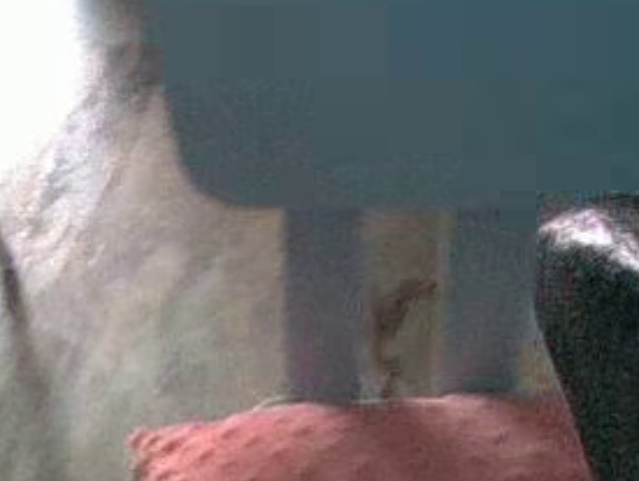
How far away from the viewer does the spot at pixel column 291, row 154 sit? 19.5 inches
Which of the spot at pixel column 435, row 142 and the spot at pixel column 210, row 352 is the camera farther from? the spot at pixel column 210, row 352
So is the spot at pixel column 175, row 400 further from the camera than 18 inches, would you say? yes
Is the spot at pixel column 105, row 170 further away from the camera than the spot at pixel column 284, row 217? yes
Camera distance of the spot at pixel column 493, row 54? 18.2 inches
